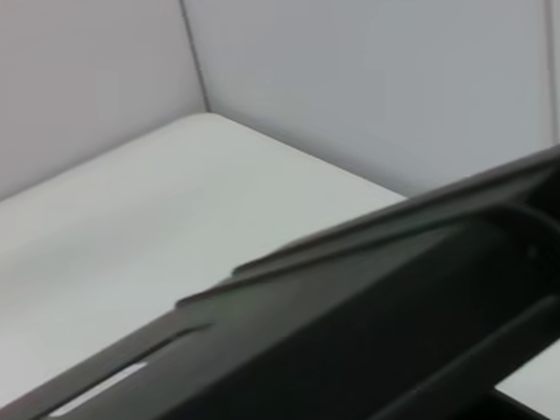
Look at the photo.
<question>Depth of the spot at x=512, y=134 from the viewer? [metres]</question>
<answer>Somewhere near 0.636 metres.</answer>
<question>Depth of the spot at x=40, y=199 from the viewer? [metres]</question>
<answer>Somewhere near 0.851 metres.</answer>
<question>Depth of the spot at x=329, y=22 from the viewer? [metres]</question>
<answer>Somewhere near 0.743 metres.</answer>
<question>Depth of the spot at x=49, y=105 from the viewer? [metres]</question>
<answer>Somewhere near 0.889 metres.</answer>
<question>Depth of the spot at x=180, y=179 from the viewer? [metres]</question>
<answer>Somewhere near 0.813 metres.</answer>
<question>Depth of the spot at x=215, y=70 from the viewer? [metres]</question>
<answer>Somewhere near 0.933 metres.</answer>
